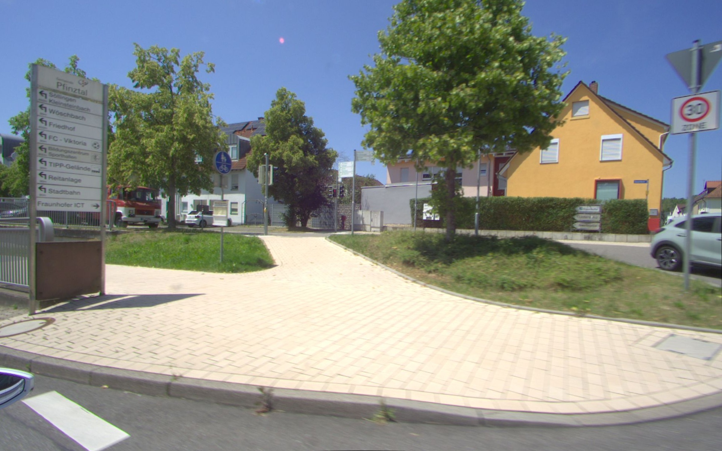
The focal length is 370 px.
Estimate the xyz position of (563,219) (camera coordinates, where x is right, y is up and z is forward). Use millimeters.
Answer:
(11368, 689, 20719)

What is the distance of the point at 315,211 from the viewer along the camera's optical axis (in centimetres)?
2885

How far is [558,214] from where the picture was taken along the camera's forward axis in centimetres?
2075

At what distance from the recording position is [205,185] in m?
34.9

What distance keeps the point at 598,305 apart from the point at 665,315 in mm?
819

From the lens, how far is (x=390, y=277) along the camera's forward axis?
28.3ft

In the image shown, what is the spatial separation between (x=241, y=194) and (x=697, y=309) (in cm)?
3653

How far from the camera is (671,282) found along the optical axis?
7.03 metres

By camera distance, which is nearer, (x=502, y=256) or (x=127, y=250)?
(x=502, y=256)

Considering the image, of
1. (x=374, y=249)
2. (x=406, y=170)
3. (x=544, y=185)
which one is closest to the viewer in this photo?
(x=374, y=249)

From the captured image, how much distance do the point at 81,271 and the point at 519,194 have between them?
26004mm

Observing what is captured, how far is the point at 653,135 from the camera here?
22972 mm

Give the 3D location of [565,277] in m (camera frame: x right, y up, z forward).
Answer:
(3.84, -0.82, 6.96)

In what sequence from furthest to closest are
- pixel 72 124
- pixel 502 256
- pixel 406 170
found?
pixel 406 170
pixel 502 256
pixel 72 124

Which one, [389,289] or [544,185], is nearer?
[389,289]

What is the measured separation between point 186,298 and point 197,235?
9480mm

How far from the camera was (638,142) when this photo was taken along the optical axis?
73.8 feet

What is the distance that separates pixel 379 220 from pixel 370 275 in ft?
56.9

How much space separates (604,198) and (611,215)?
109cm

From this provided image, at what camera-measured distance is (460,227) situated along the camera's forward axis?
10.5m

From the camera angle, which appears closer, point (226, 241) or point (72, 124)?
point (72, 124)

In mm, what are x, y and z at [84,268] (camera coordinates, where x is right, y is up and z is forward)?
(-4713, -587, 6283)

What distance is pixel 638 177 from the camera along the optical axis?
73.9 ft
